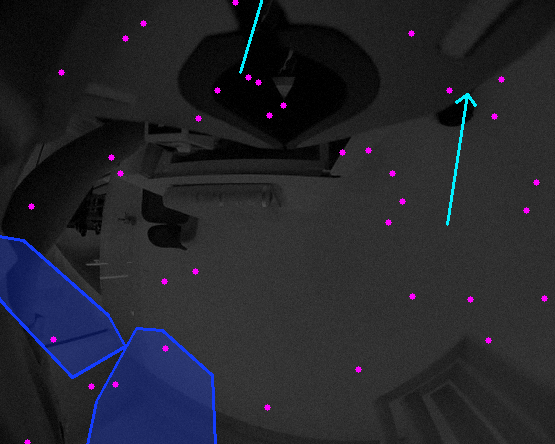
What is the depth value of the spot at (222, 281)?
37.2 in

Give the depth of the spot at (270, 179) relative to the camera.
10.2 in

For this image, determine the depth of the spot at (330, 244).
31.6 in

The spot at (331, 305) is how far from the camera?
30.1 in

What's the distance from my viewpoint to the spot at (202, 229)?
40.3 in

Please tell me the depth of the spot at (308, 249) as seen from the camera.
32.7 in

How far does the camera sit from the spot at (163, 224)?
38.1 in

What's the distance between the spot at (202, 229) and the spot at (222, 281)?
13.9 in

